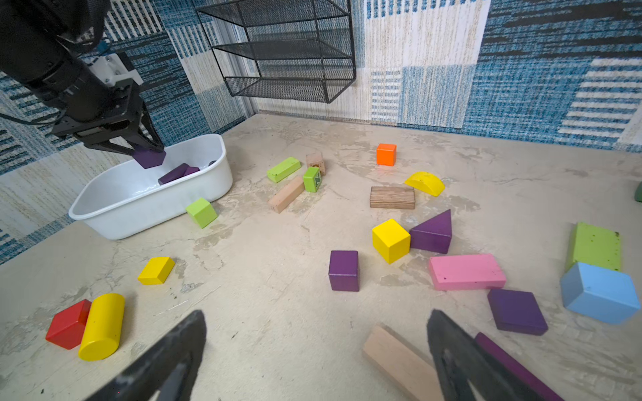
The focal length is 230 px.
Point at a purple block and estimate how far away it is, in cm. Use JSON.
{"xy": [518, 316], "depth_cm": 18.7}
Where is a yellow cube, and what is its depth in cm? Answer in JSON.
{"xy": [391, 238], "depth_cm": 24.8}
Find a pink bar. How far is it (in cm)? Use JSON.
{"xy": [466, 272], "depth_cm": 22.1}
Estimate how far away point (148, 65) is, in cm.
54.8
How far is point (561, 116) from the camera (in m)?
0.371
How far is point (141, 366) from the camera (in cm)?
6.9
